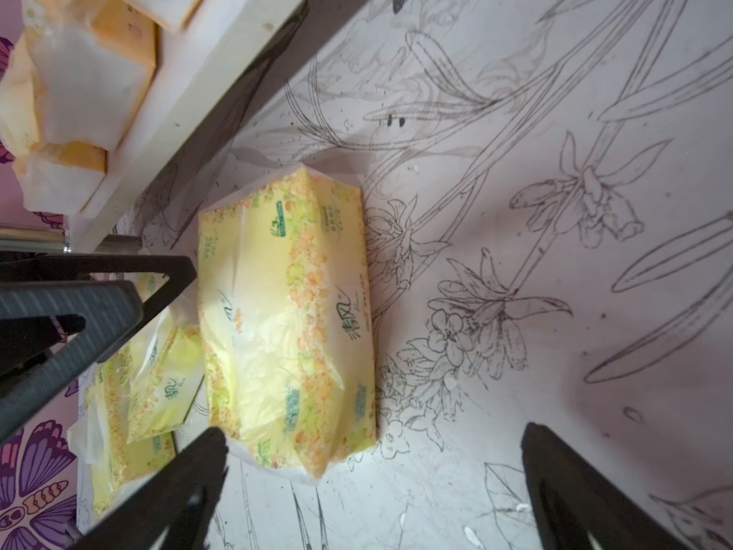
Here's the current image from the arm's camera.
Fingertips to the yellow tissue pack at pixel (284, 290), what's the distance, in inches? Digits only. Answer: 2.8
